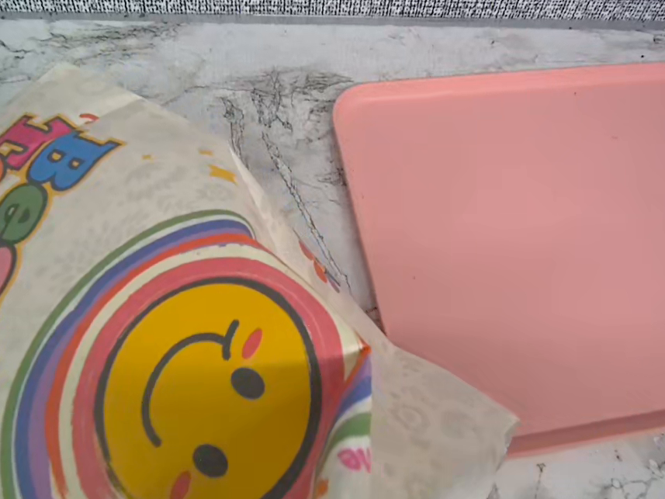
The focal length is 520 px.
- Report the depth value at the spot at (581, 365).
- Estimated at 0.332 m.
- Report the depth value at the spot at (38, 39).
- Estimated at 0.398 m.
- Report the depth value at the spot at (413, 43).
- Estimated at 0.452 m.
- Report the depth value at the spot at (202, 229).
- Estimated at 0.144 m.
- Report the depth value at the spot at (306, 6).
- Estimated at 0.474 m.
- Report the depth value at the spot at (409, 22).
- Estimated at 0.479 m.
